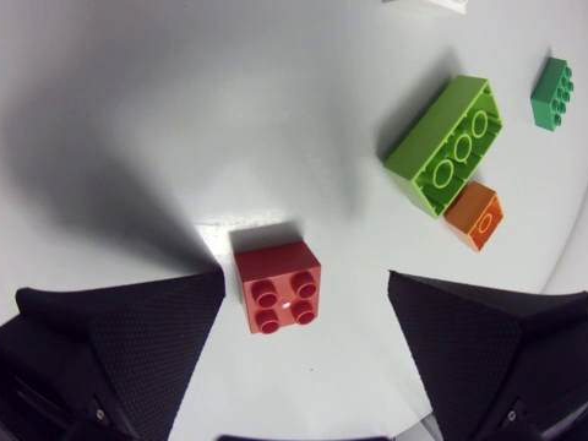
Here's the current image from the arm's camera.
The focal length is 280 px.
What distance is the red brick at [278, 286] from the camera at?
10.5 cm
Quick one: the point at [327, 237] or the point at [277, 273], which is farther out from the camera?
the point at [327, 237]
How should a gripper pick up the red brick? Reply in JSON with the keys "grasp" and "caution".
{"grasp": "Close the fingers on two opposite flat sides of the brick", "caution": "Line the fingers up with the sides so the brick does not twist or slip"}
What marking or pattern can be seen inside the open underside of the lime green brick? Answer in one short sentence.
It has a row of three round tubes.
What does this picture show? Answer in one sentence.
Several colourful toy building bricks lie scattered on a pale surface, with two dark gripper fingers reaching in from the bottom of the view.
